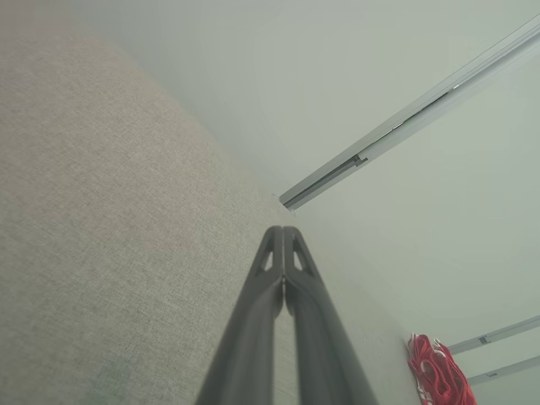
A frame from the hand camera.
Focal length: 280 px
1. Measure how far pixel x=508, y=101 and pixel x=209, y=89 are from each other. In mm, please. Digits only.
674
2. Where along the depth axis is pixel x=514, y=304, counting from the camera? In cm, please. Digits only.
90.3
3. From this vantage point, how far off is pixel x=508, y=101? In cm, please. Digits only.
56.7
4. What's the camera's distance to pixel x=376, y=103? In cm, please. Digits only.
63.7
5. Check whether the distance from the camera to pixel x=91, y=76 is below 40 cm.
yes
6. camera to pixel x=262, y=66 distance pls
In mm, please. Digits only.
609
